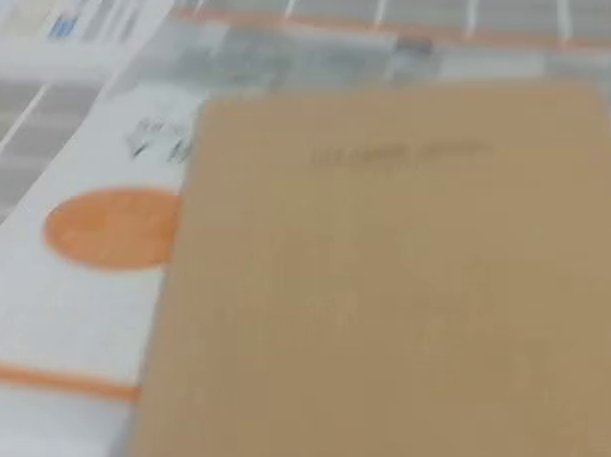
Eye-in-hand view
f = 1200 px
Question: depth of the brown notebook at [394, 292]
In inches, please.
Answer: approximately 13.4 inches

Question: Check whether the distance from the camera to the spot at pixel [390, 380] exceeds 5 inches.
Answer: yes

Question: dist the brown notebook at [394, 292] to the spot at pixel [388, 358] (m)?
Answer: approximately 0.030 meters

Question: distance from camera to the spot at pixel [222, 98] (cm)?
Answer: approximately 45.6 centimeters

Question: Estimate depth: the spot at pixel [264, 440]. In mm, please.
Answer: approximately 291 millimeters

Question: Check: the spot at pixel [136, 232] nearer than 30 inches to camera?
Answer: yes

